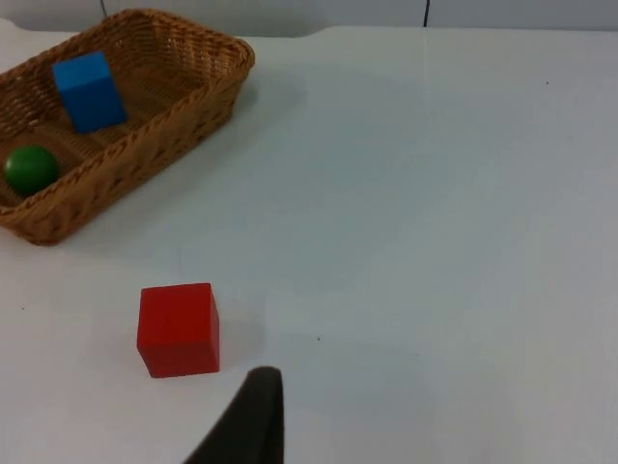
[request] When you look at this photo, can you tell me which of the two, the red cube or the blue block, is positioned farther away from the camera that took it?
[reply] the blue block
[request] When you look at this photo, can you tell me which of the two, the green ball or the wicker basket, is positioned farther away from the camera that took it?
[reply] the wicker basket
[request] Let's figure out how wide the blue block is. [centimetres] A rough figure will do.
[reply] approximately 5 centimetres
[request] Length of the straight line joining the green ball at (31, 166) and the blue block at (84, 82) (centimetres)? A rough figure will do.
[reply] approximately 10 centimetres
